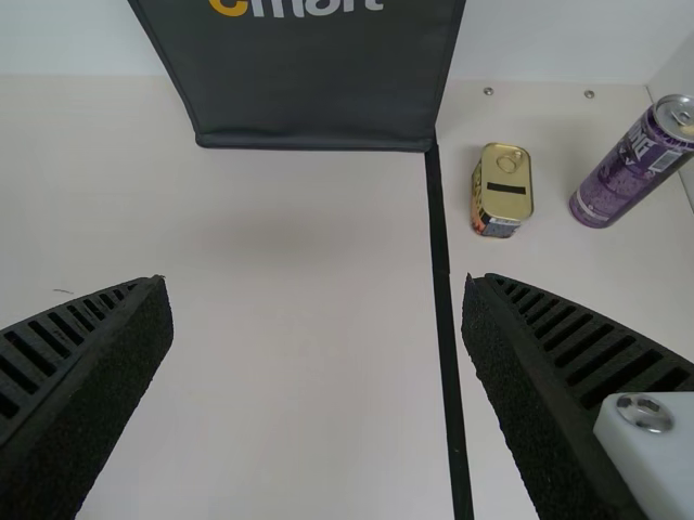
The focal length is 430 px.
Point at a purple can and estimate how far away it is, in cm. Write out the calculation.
Pixel: (656, 146)
Opposite edges: (618, 142), (659, 184)
Size in pixels = √((659 − 618)² + (184 − 142)²) = 59 px
True size ≈ 5.5 cm
Distance = focal length × true size / size in pixels = 430 × 5.5 / 59 = 40.1 cm
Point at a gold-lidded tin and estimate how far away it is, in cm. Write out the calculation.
Pixel: (502, 178)
Opposite edges: (502, 144), (502, 237)
Size in pixels = 237 − 144 = 93 px
True size ≈ 10.7 cm
Distance = focal length × true size / size in pixels = 430 × 10.7 / 93 = 49.5 cm
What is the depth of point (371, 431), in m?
0.400
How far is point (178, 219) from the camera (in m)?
0.493
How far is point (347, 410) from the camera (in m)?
0.408
